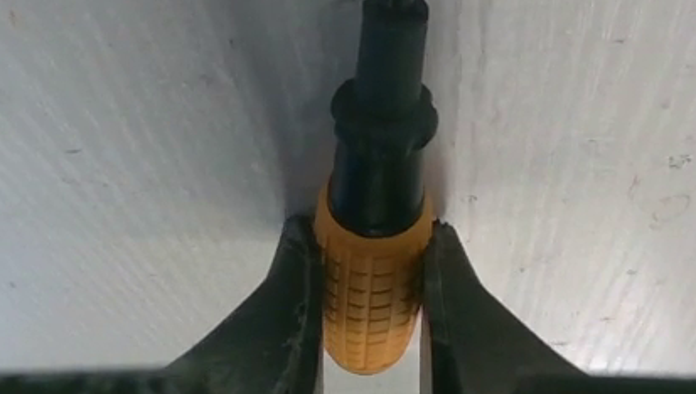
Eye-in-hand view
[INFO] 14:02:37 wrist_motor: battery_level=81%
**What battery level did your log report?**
81%

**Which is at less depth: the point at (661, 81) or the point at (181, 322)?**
point at (661, 81)

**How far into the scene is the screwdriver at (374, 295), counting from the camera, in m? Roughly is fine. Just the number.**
0.13

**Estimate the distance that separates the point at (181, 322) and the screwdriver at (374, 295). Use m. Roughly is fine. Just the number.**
0.07

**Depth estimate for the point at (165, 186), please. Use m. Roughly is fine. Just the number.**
0.14

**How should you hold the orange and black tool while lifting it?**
Keep a firm, even grip on its textured orange handle so it doesn't twist or slip.

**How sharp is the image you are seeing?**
Somewhat soft and blurry.

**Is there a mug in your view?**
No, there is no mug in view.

